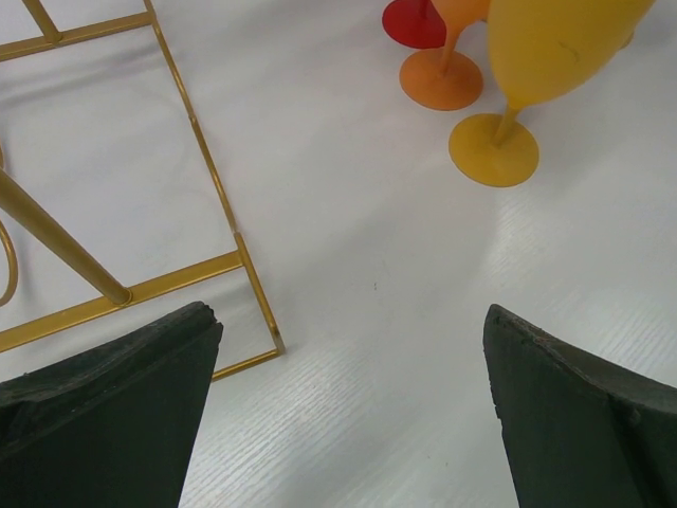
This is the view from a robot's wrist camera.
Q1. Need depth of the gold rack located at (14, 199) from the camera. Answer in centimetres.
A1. 17.1 cm

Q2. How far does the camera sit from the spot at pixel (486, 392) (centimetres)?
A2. 29.3 cm

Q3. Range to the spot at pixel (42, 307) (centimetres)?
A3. 31.9 cm

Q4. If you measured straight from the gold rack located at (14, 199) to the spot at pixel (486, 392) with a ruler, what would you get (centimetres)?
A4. 26.9 cm

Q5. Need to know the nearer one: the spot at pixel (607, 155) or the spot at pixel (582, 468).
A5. The spot at pixel (582, 468)

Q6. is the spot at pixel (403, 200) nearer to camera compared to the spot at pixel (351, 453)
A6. No

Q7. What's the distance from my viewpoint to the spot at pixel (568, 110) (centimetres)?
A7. 39.4 cm

